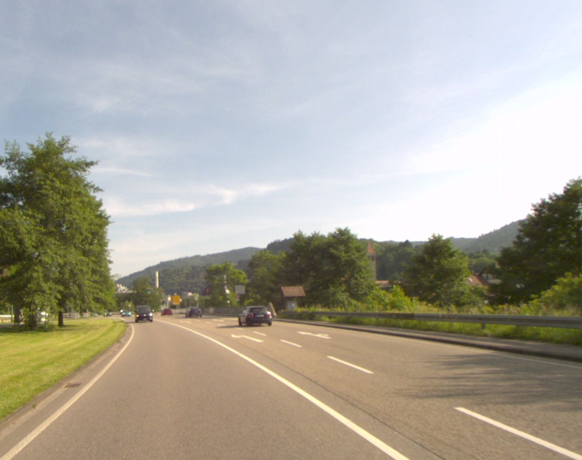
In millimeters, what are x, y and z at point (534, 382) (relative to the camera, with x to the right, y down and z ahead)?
(4255, 2854, 8613)

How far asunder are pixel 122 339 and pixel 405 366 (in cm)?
1465

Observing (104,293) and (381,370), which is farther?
(104,293)

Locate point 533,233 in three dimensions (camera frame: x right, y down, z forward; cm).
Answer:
(1701, 80, 3712)

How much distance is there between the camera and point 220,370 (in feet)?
33.3

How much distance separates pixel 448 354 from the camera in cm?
1274

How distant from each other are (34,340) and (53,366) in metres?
13.4

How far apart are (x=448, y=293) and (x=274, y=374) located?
3656 cm

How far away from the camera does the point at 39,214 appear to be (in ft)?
83.1

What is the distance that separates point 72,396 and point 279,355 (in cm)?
729

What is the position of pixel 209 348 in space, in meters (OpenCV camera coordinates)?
(-3.12, 4.49, 15.51)

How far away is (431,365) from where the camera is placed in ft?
35.5

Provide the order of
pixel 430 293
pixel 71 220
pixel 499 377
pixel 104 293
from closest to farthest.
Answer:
pixel 499 377
pixel 71 220
pixel 104 293
pixel 430 293

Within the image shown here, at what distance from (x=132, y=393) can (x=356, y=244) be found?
48.5 meters

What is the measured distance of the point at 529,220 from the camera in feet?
130

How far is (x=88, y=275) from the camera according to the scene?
2808 cm

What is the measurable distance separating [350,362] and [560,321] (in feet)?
18.4

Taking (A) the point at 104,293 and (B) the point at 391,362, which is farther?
(A) the point at 104,293

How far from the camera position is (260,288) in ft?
211

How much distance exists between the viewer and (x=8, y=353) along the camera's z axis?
14137 millimetres

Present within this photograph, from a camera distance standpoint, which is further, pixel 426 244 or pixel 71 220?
pixel 426 244

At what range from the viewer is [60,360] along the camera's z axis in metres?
11.4

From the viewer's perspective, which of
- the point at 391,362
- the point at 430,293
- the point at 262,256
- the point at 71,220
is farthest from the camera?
the point at 262,256
